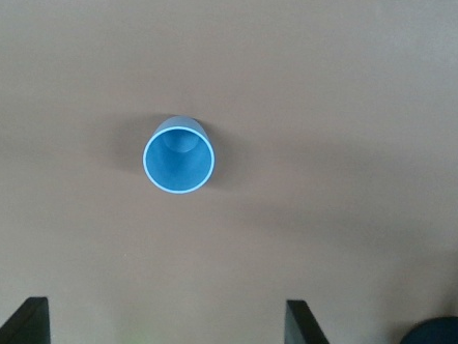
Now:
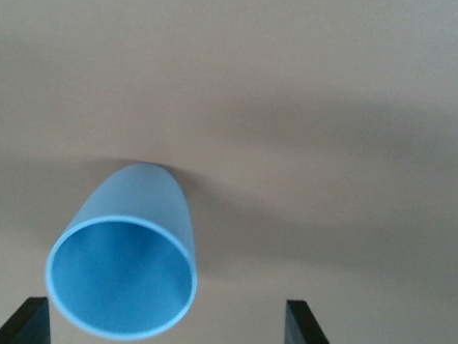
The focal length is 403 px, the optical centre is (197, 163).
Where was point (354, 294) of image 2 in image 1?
[300, 199]
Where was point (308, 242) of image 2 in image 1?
[273, 165]
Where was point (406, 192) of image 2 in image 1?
[327, 136]
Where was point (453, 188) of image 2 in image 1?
[352, 134]
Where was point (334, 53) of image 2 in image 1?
[286, 58]
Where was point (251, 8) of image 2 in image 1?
[244, 34]
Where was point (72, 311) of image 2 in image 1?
[152, 177]
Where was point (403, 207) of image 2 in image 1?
[326, 145]
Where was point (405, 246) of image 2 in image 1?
[328, 168]
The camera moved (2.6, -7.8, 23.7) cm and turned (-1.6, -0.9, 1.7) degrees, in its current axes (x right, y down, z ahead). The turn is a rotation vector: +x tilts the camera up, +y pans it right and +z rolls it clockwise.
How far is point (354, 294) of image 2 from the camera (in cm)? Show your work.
Match in image 1: (300, 199)
Lens distortion: small
Without the rotation = (300, 199) rotated by (1.6, 0.9, -1.7) degrees = (307, 185)
Disparity in y = 185 - 294 = -109 px
Pixels from centre = 185 - 163 = 22 px
Depth = (focal length * move down - pixels from centre * move ahead) / disparity = (403 * (-7.8) - 22 * 23.7) / (-109) = (-3143.4 - 521.4) / (-109) = -3664.8 / (-109) = 33.6 cm
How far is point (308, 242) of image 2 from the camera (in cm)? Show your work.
Match in image 1: (273, 165)
Lens distortion: small
Without the rotation = (273, 165) rotated by (1.6, 0.9, -1.7) degrees = (279, 151)
Disparity in y = 151 - 242 = -91 px
Pixels from centre = 151 - 163 = -12 px
Depth = (focal length * move down - pixels from centre * move ahead) / disparity = (403 * (-7.8) - (-12) * 23.7) / (-91) = (-3143.4 - (-284.4)) / (-91) = -2859 / (-91) = 31.4 cm
